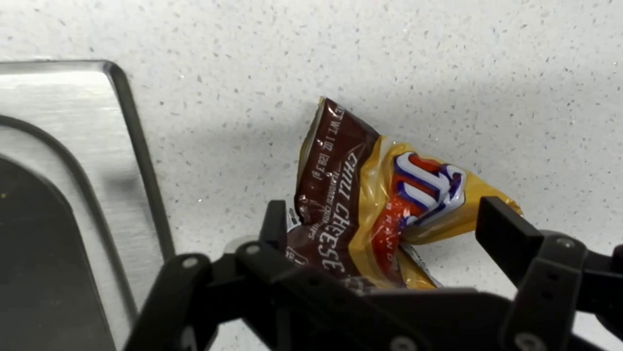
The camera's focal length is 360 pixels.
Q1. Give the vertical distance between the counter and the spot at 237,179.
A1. 0 mm

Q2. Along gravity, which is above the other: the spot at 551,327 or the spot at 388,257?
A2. the spot at 551,327

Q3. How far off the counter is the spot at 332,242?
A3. 48 mm

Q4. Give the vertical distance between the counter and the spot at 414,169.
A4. 46 mm

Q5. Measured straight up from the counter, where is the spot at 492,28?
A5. 0 mm

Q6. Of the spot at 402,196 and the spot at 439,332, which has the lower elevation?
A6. the spot at 402,196

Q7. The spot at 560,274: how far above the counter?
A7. 142 mm

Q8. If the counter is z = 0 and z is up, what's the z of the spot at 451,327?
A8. 147 mm

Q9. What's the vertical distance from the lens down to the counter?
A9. 205 mm

